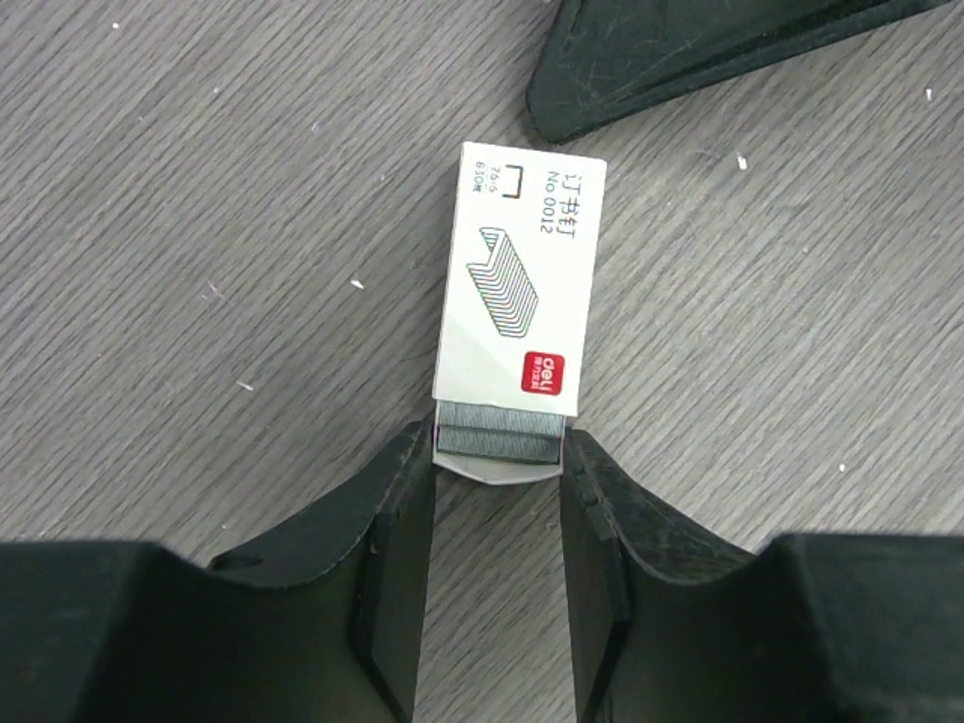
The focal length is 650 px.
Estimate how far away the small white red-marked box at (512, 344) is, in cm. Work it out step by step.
Actual size ≈ 7.0 cm
Edge pixels: (496, 482), (535, 151)
Size in pixels = √((535 − 496)² + (482 − 151)²) = 333 px
Depth = focal length × actual size ÷ size in pixels = 650 × 7.0 ÷ 333 = 13.7 cm
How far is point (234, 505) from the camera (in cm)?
15.0
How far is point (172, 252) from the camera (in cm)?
14.7
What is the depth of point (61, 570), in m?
0.033
